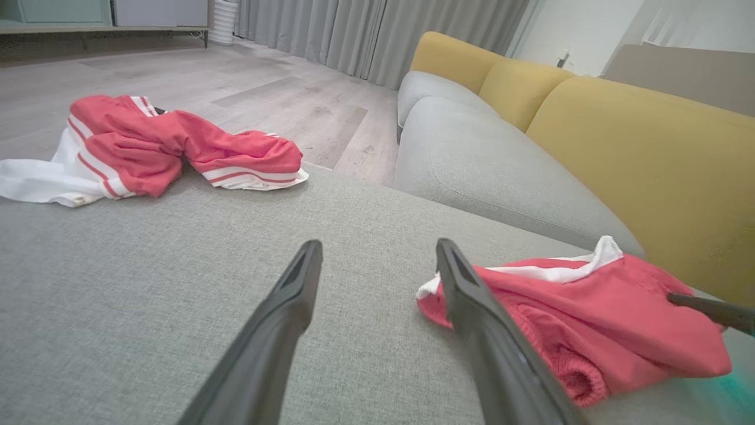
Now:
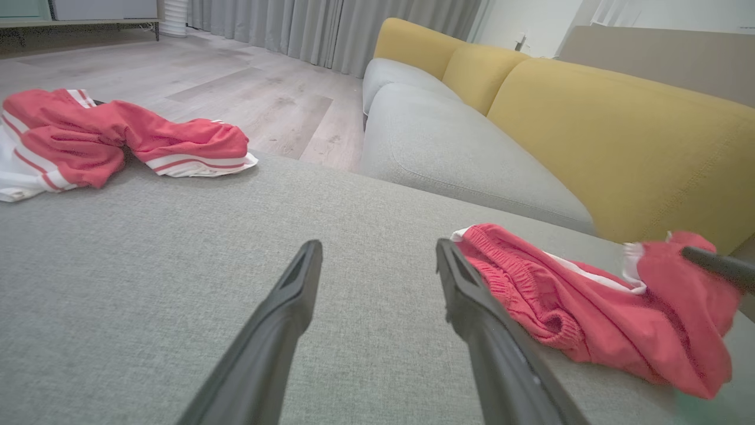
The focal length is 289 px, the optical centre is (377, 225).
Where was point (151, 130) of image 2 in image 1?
[210, 141]
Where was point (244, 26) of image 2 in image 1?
[286, 36]
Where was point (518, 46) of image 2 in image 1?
[560, 63]
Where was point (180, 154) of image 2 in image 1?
[236, 167]
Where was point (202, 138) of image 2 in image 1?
[258, 152]
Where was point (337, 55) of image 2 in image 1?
[373, 67]
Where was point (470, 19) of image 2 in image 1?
[510, 34]
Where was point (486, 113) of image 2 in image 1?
[525, 130]
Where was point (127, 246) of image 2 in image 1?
[184, 261]
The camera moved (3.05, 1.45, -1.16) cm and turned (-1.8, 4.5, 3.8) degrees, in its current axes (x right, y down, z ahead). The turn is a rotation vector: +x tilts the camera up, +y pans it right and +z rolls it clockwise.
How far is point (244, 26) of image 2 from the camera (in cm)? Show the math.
In image 1: (286, 36)
Lens distortion: small
With the camera's turn undone = (286, 36) rotated by (1.8, -4.5, -3.8) degrees = (245, 24)
Shift in y = 24 - 26 = -2 px, too small to triangulate
Depth ≈ 307.8 cm
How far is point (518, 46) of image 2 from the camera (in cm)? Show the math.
In image 1: (560, 63)
Lens distortion: small
With the camera's turn undone = (560, 63) rotated by (1.8, -4.5, -3.8) degrees = (522, 47)
Shift in x = 522 - 518 = 4 px, too small to triangulate
Depth ≈ 203.6 cm
